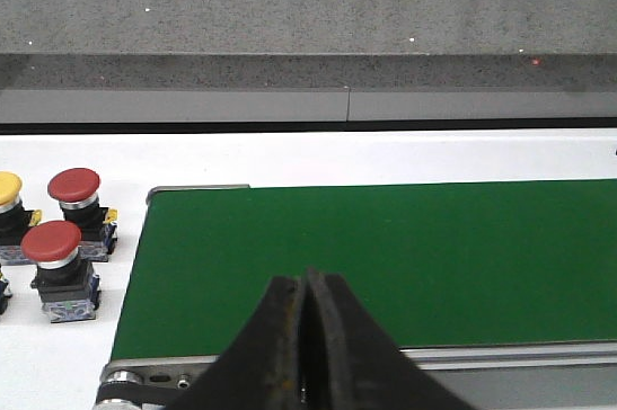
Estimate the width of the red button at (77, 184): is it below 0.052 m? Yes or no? yes
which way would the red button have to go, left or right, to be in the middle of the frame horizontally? right
